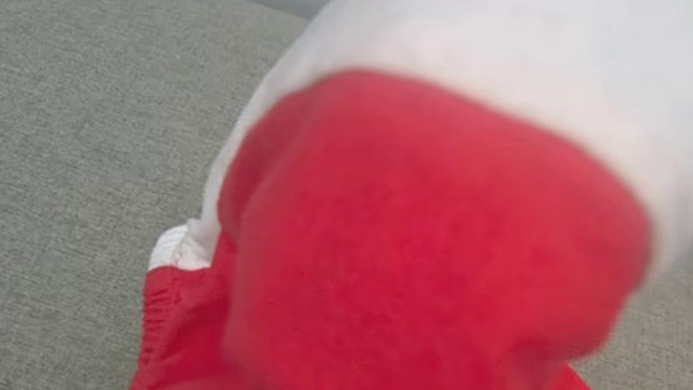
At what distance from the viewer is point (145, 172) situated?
25.2 cm

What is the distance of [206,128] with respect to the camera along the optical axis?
27.2cm

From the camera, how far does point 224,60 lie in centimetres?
30.5

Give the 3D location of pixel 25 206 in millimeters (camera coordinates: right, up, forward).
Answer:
(-123, -4, 232)

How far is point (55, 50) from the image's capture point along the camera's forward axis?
0.946 feet

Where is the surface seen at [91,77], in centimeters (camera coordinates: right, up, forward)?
(-11.4, 5.2, 28.1)

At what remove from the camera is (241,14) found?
332 mm

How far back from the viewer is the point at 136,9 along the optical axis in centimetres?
31.9

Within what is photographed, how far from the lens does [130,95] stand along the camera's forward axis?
278 mm

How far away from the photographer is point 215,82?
0.29m

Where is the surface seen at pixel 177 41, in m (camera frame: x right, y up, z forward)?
(-0.082, 0.074, 0.308)

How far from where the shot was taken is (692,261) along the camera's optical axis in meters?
0.28
